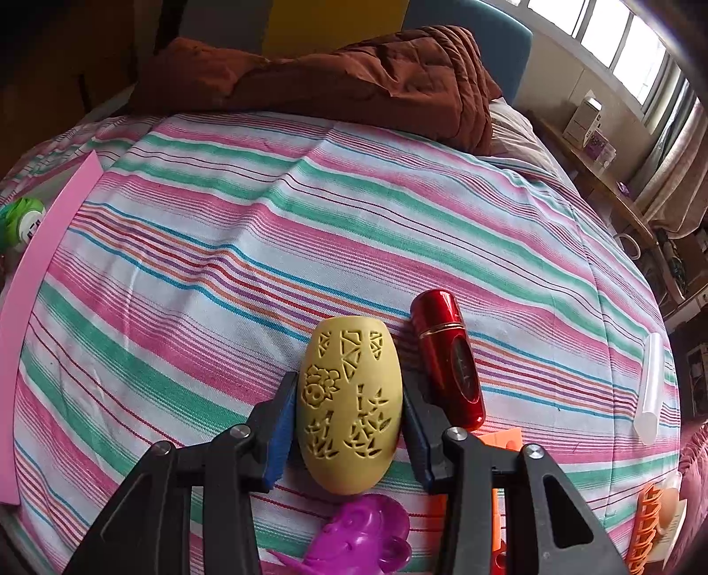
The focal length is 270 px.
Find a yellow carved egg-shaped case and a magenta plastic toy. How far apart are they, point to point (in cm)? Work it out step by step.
Yellow carved egg-shaped case: at (350, 407), depth: about 9.3 cm
Magenta plastic toy: at (363, 540), depth: about 6.5 cm
Gap across the image: about 4.1 cm
Depth gap = 9.3 - 6.5 = 2.8 cm
Distance = sqrt(gap across the image^2 + depth gap^2) = sqrt(4.1^2 + 2.8^2) = 5.0 cm
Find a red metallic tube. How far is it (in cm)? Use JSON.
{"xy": [447, 358], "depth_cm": 11.6}
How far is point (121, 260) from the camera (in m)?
0.126
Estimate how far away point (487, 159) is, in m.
0.293
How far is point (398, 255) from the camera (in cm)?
16.7
